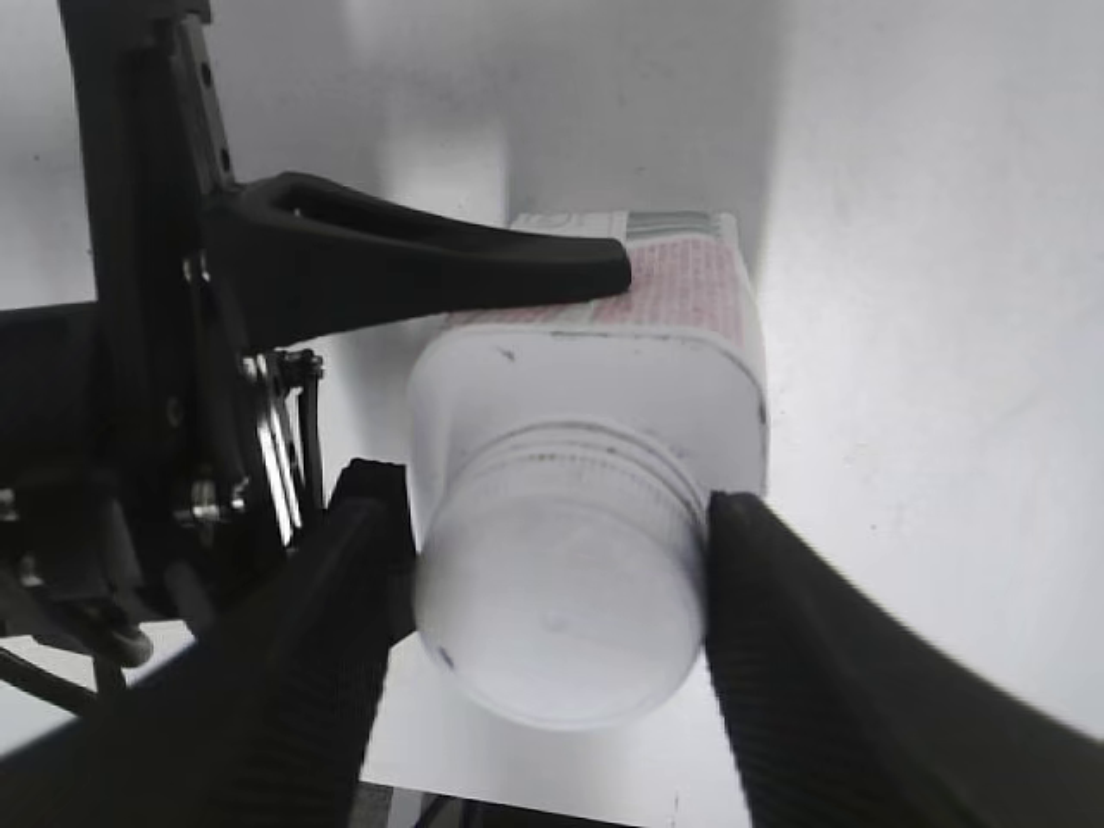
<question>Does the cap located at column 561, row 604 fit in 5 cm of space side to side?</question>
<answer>yes</answer>
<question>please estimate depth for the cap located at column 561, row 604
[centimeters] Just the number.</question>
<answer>9.5</answer>
